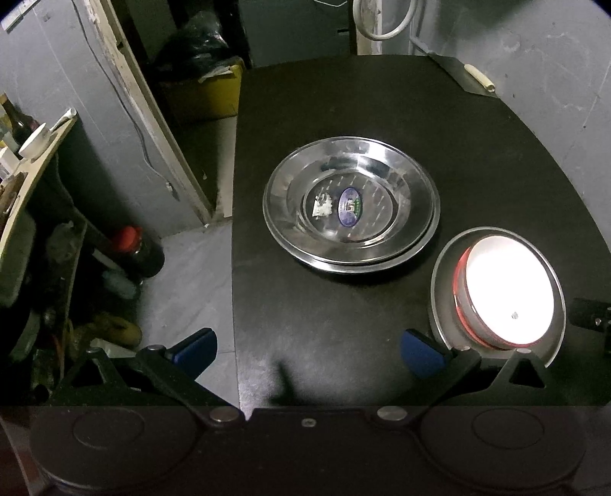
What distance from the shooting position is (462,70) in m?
0.43

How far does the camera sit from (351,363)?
21.8 centimetres

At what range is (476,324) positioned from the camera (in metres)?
0.16

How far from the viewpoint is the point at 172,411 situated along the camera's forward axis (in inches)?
2.14

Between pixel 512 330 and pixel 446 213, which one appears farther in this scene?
pixel 446 213

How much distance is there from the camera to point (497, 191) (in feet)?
0.93

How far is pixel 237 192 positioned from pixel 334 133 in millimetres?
151

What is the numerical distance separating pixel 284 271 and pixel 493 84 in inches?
21.32

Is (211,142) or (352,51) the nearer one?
(352,51)

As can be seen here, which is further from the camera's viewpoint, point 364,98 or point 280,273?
point 364,98

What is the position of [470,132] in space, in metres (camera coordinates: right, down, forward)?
(0.237, -0.191, 0.339)

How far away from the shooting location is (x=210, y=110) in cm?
156.8

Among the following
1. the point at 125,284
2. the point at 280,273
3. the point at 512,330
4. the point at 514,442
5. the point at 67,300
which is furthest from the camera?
the point at 125,284

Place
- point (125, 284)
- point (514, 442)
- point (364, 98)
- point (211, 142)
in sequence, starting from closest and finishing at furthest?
point (514, 442) → point (364, 98) → point (125, 284) → point (211, 142)

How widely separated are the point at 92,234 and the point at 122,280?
0.814 ft

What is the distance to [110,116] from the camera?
26.61 inches

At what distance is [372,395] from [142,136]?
1.01 metres

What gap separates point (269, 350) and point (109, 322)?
1.00 meters

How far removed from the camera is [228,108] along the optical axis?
1589 mm

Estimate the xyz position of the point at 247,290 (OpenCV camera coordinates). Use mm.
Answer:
(-57, 26, 258)

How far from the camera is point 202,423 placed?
0.177ft

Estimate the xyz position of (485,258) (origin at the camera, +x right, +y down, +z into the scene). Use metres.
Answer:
(0.130, -0.003, 0.182)

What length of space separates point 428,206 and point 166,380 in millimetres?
250
